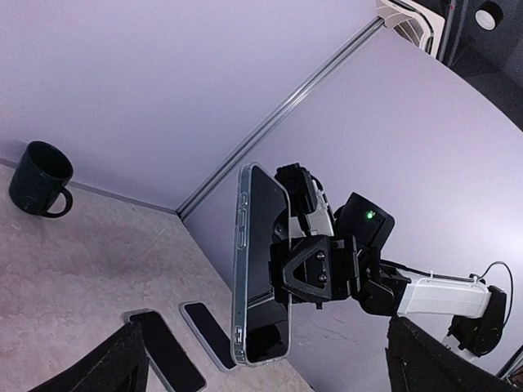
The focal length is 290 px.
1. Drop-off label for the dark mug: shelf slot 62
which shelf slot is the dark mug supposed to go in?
Slot 62
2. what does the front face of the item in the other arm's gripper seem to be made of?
Dark, glossy glass
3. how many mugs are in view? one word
One
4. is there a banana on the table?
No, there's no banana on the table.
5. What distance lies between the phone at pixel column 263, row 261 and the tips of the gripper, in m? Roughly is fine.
The phone at pixel column 263, row 261 is 0.11 m away.
